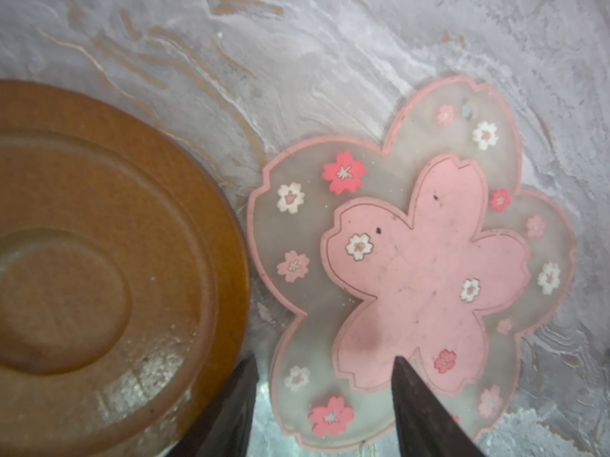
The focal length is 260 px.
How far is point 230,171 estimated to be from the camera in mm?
90

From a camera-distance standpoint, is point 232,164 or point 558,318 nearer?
point 232,164

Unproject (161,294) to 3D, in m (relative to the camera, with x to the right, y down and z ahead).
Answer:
(-0.044, 0.019, 0.083)

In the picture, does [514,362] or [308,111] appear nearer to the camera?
[308,111]

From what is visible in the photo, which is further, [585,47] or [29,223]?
[585,47]

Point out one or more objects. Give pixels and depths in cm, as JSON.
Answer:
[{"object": "pink flower", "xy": [417, 269], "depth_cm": 10.6}, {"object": "brown wooden disc", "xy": [79, 269], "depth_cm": 8.0}]

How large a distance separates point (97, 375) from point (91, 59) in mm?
89

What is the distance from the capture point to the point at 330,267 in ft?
0.328

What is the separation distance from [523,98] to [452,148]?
4.1cm

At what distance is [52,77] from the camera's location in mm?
80

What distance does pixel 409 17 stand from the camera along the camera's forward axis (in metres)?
0.093

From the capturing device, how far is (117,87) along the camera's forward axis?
0.082 m

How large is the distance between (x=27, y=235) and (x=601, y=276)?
0.240 meters

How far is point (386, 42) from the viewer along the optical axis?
0.093 m

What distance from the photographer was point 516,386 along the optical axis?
0.408 feet

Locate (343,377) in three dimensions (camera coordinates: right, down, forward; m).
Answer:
(0.016, 0.058, 0.107)

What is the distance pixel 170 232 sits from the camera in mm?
81

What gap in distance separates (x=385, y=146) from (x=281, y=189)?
0.043m
